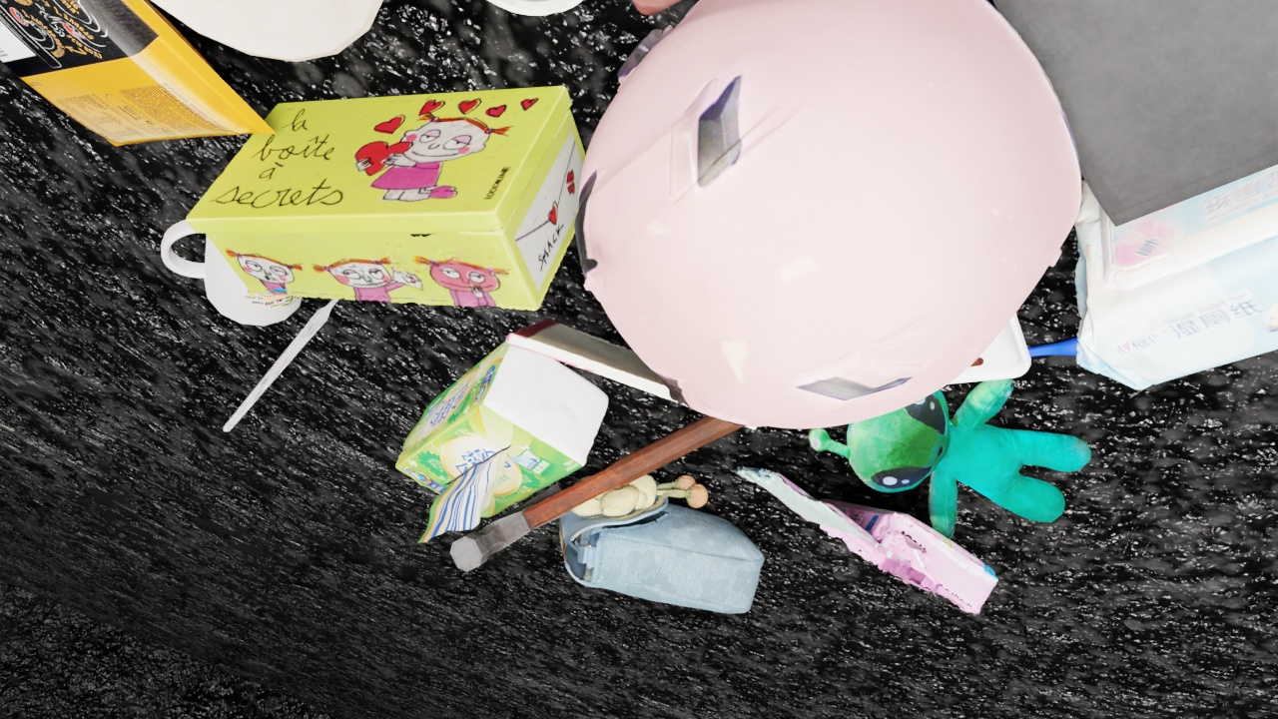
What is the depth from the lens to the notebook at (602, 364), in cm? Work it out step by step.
Opposite edges: (508, 334), (677, 396)
True size parallel to the image plane: about 12.2 cm
Size in pixels = sqrt((677 - 508)^2 + (396 - 334)^2) = 180 px
Focal length: about 920 px
Depth = focal length * true size / size in pixels = 920 * 12.2 / 180 = 62.4 cm
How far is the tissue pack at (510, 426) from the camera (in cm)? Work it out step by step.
Opposite edges: (421, 541), (607, 396)
True size parallel to the image plane: about 20.4 cm
Size in pixels = sqrt((607 - 421)^2 + (541 - 396)^2) = 236 px
Depth = focal length * true size / size in pixels = 920 * 20.4 / 236 = 79.5 cm
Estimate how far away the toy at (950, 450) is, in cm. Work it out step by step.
Opposite edges: (810, 431), (1090, 457)
True size parallel to the image plane: about 20.1 cm
Size in pixels = sqrt((1090 - 810)^2 + (457 - 431)^2) = 281 px
Depth = focal length * true size / size in pixels = 920 * 20.1 / 281 = 65.8 cm
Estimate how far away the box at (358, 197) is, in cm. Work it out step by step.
Opposite edges: (185, 217), (572, 237)
True size parallel to the image plane: about 24.1 cm
Size in pixels = sqrt((572 - 185)^2 + (237 - 217)^2) = 388 px
Depth = focal length * true size / size in pixels = 920 * 24.1 / 388 = 57.1 cm
